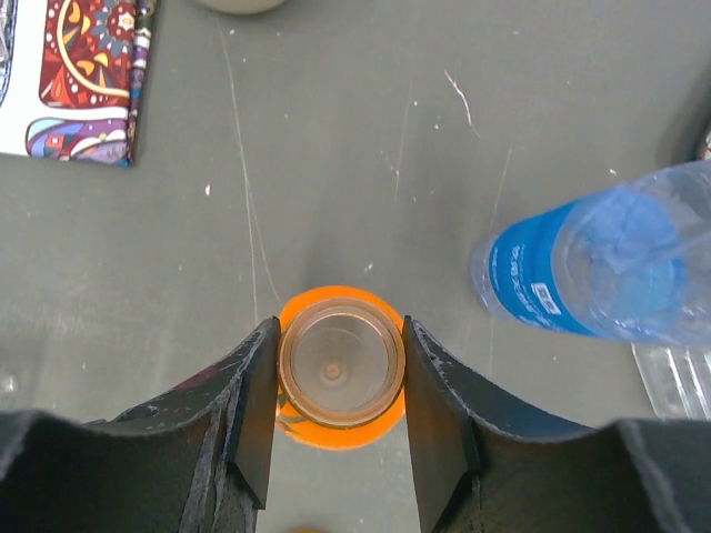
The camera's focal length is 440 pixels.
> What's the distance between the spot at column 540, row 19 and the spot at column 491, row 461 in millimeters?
Just about 345 mm.
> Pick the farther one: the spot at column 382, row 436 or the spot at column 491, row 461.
Probably the spot at column 382, row 436.
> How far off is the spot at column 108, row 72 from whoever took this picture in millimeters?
Roughly 259 mm.
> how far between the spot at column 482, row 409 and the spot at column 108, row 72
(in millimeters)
It comes to 288 mm.
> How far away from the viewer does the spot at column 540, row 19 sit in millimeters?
Estimated at 309 mm.
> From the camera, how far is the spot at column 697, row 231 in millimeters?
Close to 130 mm.
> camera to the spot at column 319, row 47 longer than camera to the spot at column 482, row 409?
yep
